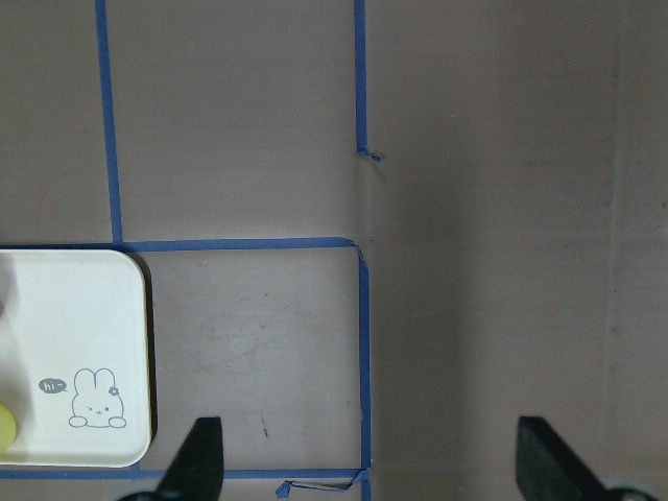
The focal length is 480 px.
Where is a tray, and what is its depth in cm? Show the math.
Pixel: (63, 312)
Opposite edges: (78, 248), (78, 467)
Span in pixels = 467 − 248 = 219 px
Physical span ≈ 22.7 cm
Distance = focal length × physical span ÷ span in pixels = 480 × 22.7 ÷ 219 = 49.8 cm
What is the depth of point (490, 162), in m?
0.46
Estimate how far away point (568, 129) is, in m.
0.45
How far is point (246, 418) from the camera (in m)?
0.49
